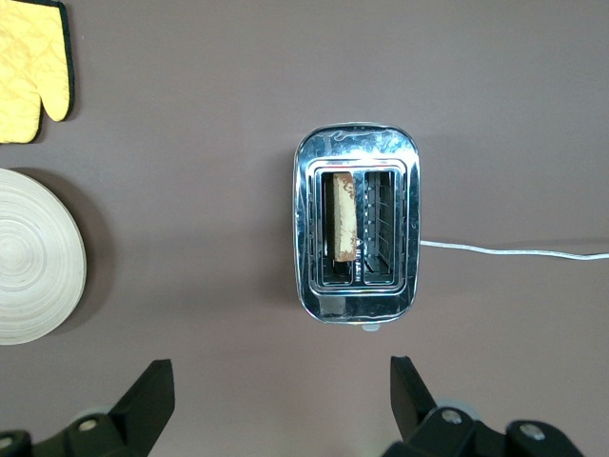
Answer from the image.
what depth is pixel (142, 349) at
26.5 in.
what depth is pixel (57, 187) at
24.8 in.
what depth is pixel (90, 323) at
26.2 in.
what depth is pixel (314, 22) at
23.0 in.
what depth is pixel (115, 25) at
23.2 in.
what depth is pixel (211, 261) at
25.4 in.
